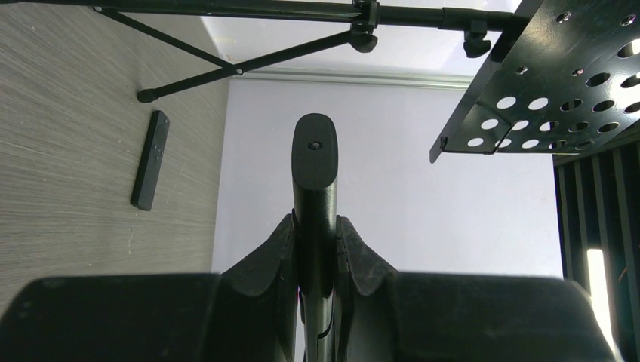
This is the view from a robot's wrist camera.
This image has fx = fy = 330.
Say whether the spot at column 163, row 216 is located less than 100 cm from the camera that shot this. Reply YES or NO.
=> YES.
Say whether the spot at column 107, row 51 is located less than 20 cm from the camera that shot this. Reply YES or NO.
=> NO.
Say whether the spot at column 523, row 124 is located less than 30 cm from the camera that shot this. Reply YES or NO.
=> NO.
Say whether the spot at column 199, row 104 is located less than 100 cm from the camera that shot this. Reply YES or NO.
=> YES.
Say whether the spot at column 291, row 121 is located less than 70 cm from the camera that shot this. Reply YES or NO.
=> NO.
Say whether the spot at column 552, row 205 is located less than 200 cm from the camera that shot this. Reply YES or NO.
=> YES.
